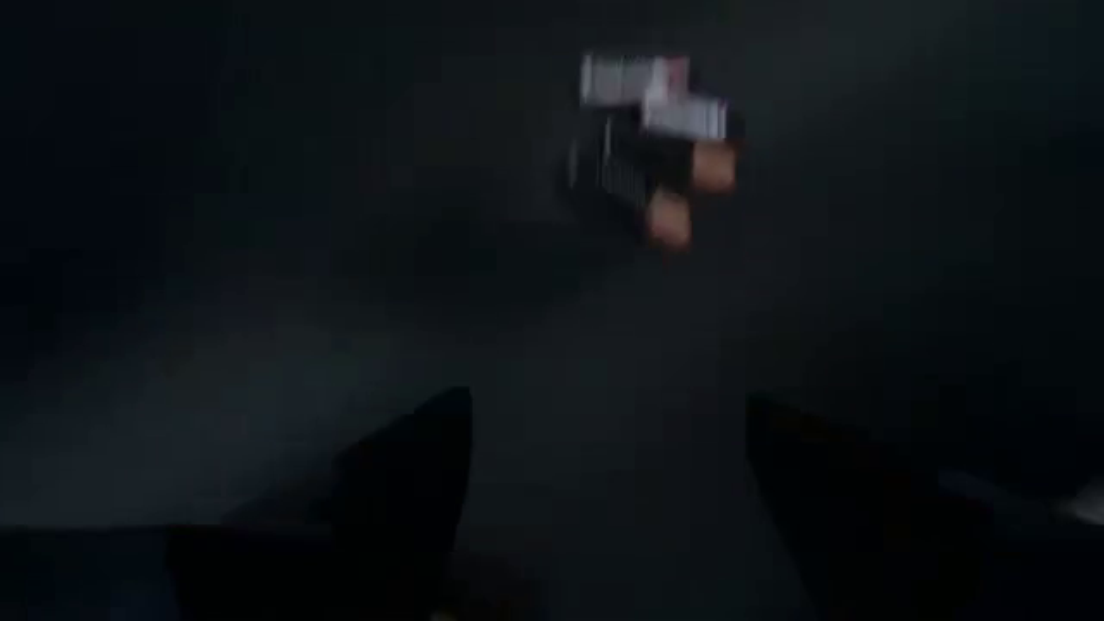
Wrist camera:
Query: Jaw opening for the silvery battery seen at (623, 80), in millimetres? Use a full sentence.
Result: The true width of the silvery battery seen at (623, 80) is 16 millimetres.
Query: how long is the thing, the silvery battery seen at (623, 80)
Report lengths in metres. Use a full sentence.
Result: Tip to tip, the silvery battery seen at (623, 80) measures about 0.038 metres.
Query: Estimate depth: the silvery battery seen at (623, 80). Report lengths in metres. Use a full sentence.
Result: The silvery battery seen at (623, 80) sits 0.194 metres from the camera.
